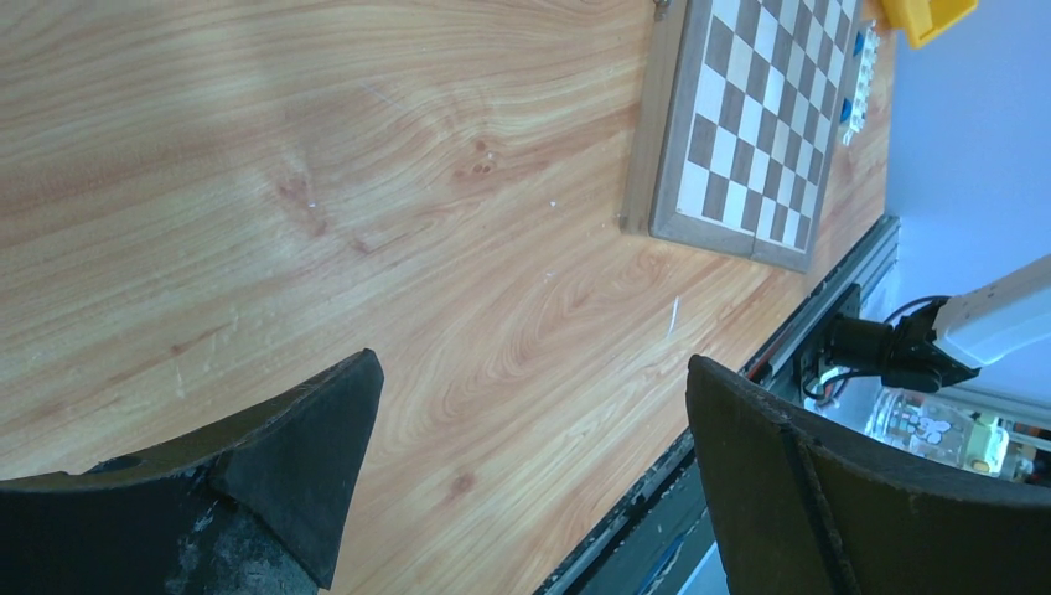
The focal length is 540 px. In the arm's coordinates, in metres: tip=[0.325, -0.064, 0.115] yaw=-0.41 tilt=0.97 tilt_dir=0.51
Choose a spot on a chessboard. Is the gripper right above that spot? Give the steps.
Chessboard: pixel (735, 180)
Where the gripper would land: (359, 307)
Gap right in the picture ≈ 0.280 m
Gap up in the picture ≈ 0.065 m
Picture right, in the arm's axes = (cos(yaw), sin(yaw)) = (cos(-0.41), sin(-0.41)) = (0.917, -0.399)
Picture up, in the arm's axes = (-sin(yaw), cos(yaw)) = (0.399, 0.917)
Move = gap right · picture right + gap up · picture up = 0.280 · (0.917, -0.399) + 0.065 · (0.399, 0.917) = (0.283, -0.052) m
Goal = tip + move = (0.325, -0.064) + (0.283, -0.052) = (0.608, -0.116) m
Distance to move = √(0.283² + (-0.052)²) = 0.288 m
Lined up (within 0.02 m)? 0.288 ≥ 0.02, so no
